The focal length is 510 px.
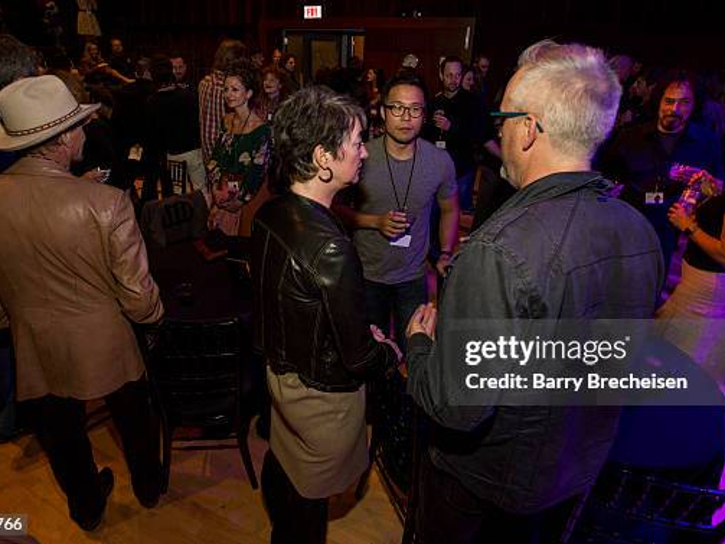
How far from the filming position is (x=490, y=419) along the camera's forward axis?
4.45 feet

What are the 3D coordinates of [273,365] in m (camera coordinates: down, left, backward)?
(0.33, 0.31, -1.81)

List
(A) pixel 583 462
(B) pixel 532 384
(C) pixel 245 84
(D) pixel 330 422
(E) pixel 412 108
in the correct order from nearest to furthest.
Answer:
(B) pixel 532 384 < (A) pixel 583 462 < (D) pixel 330 422 < (E) pixel 412 108 < (C) pixel 245 84

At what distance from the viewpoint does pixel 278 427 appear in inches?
75.3

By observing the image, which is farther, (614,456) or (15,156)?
(15,156)

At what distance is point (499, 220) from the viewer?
4.05 feet

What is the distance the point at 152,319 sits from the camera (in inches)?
83.9

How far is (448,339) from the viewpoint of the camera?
1224mm

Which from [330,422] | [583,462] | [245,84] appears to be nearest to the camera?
[583,462]

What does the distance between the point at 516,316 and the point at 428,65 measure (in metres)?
10.6

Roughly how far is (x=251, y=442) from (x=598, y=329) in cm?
230

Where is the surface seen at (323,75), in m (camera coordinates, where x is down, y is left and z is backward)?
(-2.33, 0.46, -6.12)

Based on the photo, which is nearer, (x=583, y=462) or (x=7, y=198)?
(x=583, y=462)

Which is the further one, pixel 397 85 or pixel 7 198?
pixel 397 85

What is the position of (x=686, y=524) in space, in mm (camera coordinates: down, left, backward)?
(709, -912, -1433)

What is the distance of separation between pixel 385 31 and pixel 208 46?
5727mm

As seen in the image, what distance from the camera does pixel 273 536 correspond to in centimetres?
207

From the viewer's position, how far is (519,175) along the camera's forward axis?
1.36m

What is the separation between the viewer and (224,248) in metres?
3.27

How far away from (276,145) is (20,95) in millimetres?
962

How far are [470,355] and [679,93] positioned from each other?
3.13 meters

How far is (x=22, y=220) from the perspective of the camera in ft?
5.97

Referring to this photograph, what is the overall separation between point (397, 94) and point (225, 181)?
61.3 inches
